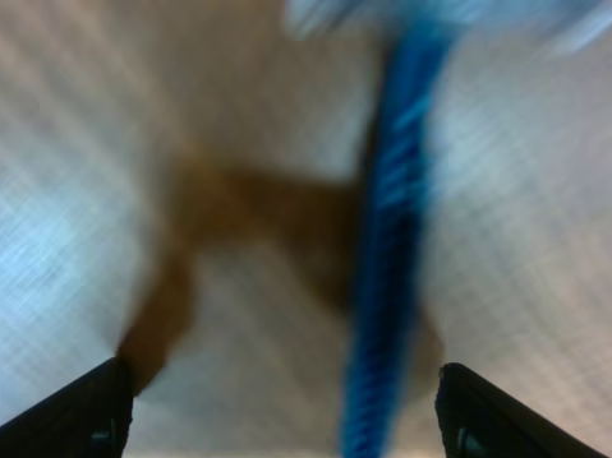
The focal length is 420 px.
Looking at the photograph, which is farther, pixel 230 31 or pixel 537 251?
pixel 537 251

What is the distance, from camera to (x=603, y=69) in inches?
3.21

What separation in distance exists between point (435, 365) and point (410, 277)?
1.02 inches

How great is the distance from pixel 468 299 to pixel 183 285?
0.211 ft

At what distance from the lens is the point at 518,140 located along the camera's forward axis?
0.277 feet

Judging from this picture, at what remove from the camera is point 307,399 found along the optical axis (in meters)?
0.102

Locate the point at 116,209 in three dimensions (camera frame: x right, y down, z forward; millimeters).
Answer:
(-38, -4, 81)

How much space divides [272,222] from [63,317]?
0.051 m

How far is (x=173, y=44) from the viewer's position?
72 mm

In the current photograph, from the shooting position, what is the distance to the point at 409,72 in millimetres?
78

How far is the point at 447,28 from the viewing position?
7.6 cm

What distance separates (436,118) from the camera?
3.19 inches

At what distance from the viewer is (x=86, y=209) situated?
0.263ft

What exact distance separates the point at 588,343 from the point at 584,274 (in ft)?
0.066

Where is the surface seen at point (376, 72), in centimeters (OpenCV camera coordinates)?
(1.3, -2.9, 7.7)

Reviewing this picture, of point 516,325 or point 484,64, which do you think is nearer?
point 484,64

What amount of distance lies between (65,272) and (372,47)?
7.5cm

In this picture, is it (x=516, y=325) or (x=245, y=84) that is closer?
(x=245, y=84)

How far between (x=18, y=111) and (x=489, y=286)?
0.338 feet

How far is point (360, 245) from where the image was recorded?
0.291ft

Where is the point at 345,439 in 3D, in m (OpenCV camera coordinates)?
(0.010, 0.055, 0.108)
